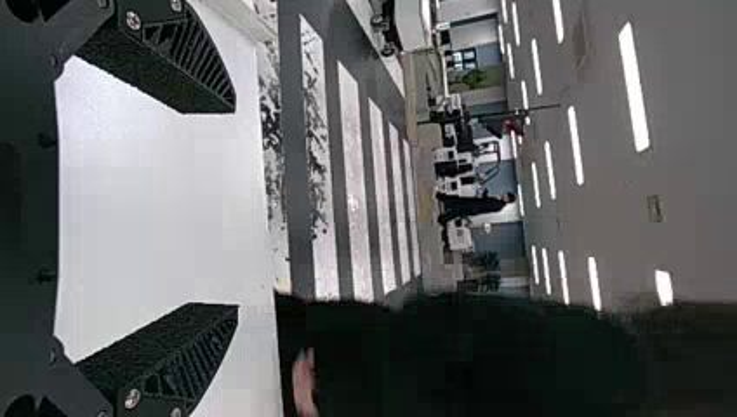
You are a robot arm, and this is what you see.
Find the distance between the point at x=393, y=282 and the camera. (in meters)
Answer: I'd estimate 4.59 meters.
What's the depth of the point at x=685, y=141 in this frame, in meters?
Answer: The depth is 2.92 meters.
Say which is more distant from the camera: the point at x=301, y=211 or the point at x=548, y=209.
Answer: That's the point at x=548, y=209.
